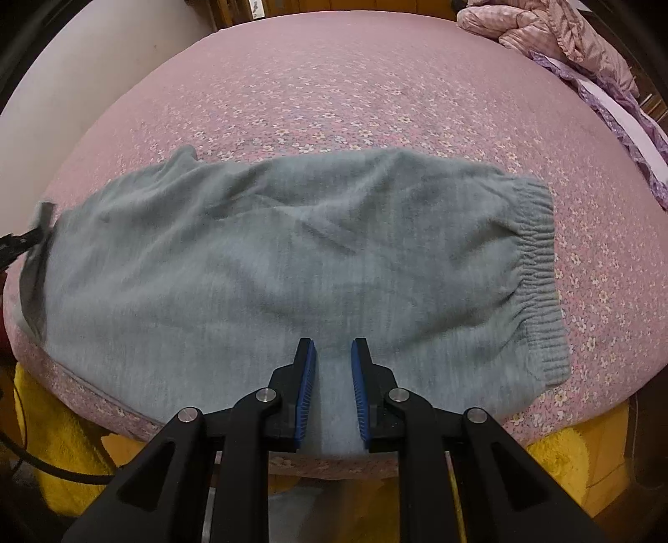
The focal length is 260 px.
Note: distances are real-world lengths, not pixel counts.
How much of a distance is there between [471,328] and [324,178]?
11.9cm

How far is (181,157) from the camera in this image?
17.6 cm

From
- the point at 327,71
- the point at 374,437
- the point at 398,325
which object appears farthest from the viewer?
the point at 327,71

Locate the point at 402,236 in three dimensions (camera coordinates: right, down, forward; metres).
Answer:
(0.036, -0.024, 0.135)

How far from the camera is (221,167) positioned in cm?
16.1

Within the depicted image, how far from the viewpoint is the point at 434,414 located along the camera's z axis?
6.7cm

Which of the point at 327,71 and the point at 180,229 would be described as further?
the point at 327,71

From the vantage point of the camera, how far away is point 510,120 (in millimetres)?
212

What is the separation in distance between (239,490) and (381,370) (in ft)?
0.22

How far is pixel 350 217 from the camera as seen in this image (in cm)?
13.8

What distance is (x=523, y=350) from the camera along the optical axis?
11.0 cm

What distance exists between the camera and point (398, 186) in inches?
5.61

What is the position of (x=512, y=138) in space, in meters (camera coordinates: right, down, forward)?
(0.187, -0.151, 0.196)

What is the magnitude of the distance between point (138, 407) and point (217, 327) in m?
0.08

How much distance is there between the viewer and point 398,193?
0.14 m

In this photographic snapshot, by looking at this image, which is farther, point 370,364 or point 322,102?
point 322,102

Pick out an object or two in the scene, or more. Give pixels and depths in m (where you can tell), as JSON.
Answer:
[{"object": "yellow blanket", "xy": [564, 460]}, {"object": "bed", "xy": [334, 84], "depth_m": 0.249}, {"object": "pants", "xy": [292, 259], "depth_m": 0.134}, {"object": "waistband", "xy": [539, 267], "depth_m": 0.121}]

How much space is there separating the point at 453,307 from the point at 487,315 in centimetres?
2.1
